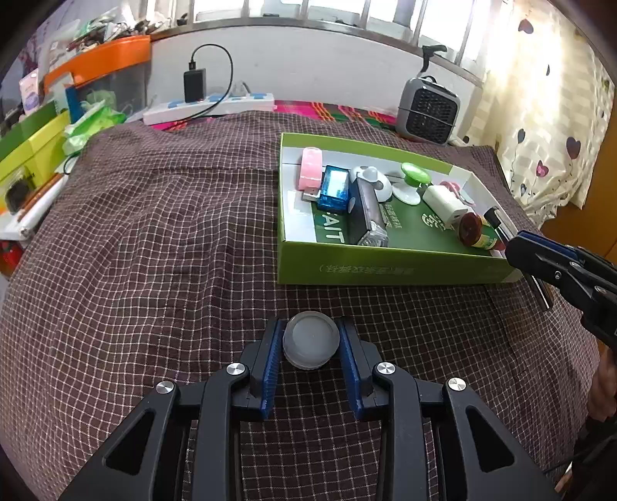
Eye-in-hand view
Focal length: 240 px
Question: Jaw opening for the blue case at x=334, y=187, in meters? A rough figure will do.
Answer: 0.02 m

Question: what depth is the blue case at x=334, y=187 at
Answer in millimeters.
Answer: 179 mm

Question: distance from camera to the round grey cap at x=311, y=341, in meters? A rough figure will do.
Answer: 0.10 m

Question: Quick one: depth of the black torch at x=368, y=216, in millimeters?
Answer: 143 mm

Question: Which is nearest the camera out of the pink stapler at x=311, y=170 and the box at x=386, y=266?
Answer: the box

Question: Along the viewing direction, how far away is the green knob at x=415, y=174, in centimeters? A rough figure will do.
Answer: 19 cm

